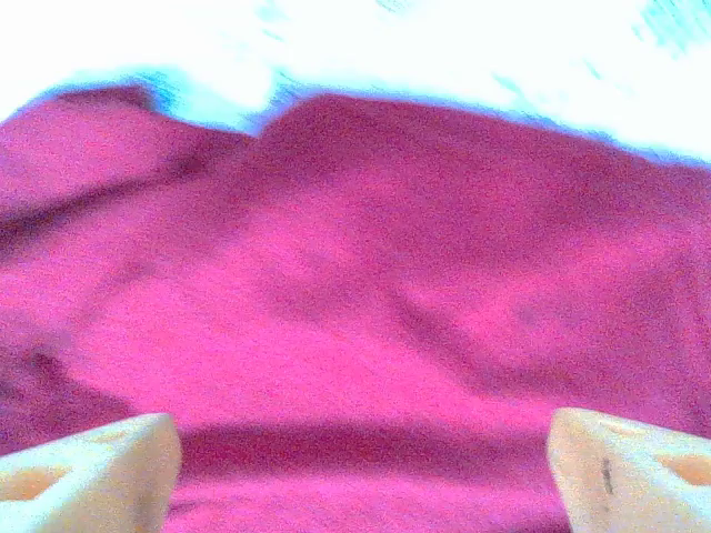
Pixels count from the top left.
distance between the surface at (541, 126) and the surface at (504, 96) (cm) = 1.8
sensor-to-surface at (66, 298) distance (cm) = 20.0
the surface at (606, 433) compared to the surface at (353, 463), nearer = surface at (606, 433)
